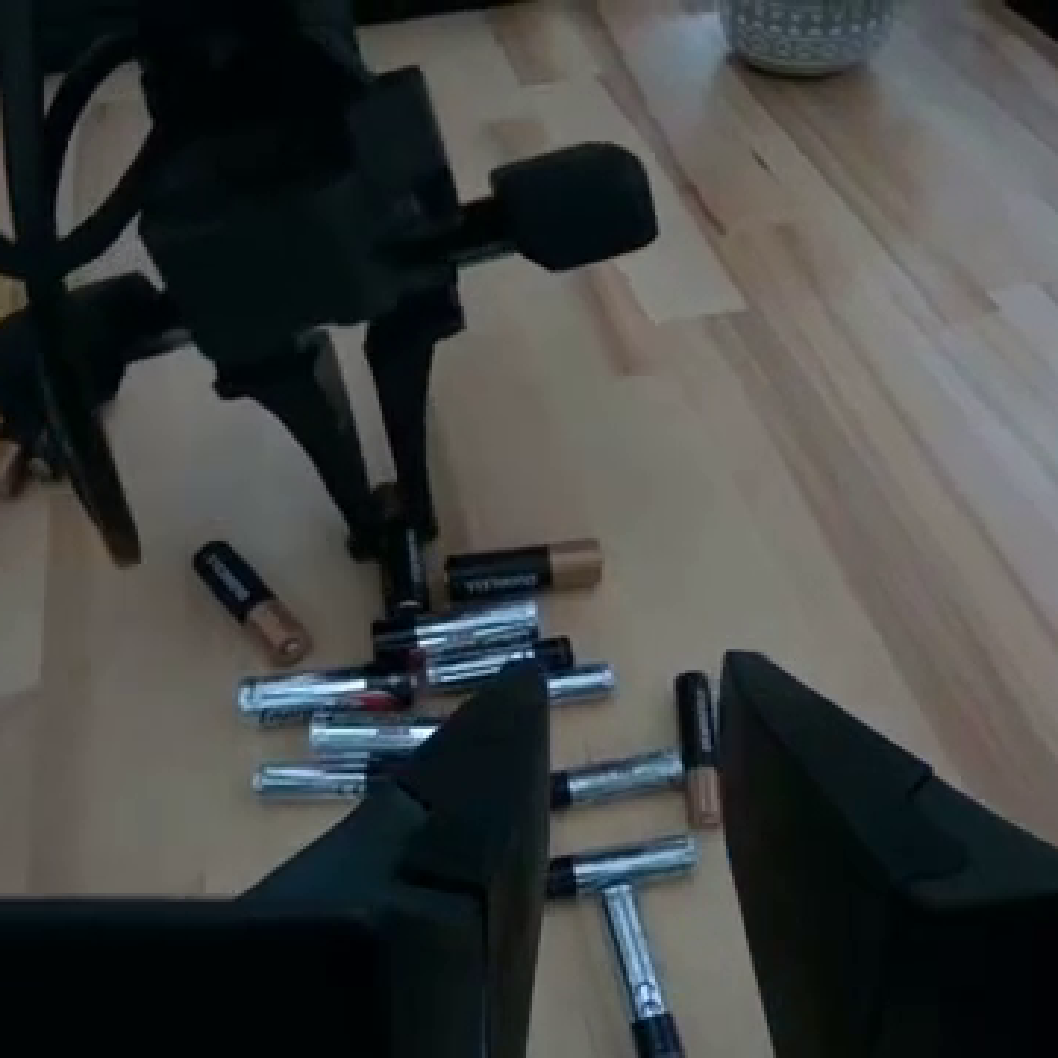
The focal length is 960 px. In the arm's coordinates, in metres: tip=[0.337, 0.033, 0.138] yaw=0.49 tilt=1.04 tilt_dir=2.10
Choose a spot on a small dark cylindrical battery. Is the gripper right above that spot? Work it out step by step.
Small dark cylindrical battery: pixel (695, 686)
Going straight down, the gripper lands at: (607, 1012)
Gap right in the picture ≈ 0.029 m
Gap up in the picture ≈ 0.083 m
Picture right, in the arm's axes = (cos(yaw), sin(yaw)) = (cos(0.49), sin(0.49)) = (0.882, 0.471)
Picture up, in the arm's axes = (-sin(yaw), cos(yaw)) = (-0.471, 0.882)
Move = gap right × picture right + gap up × picture up = 0.029 × (0.882, 0.471) + 0.083 × (-0.471, 0.882) = (-0.014, 0.087) m
Goal = tip + move = (0.337, 0.033) + (-0.014, 0.087) = (0.323, 0.120) m
Length of the move = √((-0.014)² + 0.087²) = 0.088 m
Lined up (within 0.02 m)? 0.088 ≥ 0.02, so no
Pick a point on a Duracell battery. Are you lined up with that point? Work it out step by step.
Duracell battery: pixel (224, 571)
Going straight down, the gripper lands at: (607, 1012)
Gap right in the picture ≈ -0.112 m
Gap up in the picture ≈ 0.122 m
Picture right, in the arm's axes = (cos(yaw), sin(yaw)) = (cos(0.49), sin(0.49)) = (0.882, 0.471)
Picture up, in the arm's axes = (-sin(yaw), cos(yaw)) = (-0.471, 0.882)
Move = gap right × picture right + gap up × picture up = -0.112 × (0.882, 0.471) + 0.122 × (-0.471, 0.882) = (-0.156, 0.055) m
Goal = tip + move = (0.337, 0.033) + (-0.156, 0.055) = (0.181, 0.088) m
Length of the move = √((-0.156)² + 0.055²) = 0.165 m
Lined up (within 0.02 m)? 0.165 ≥ 0.02, so no
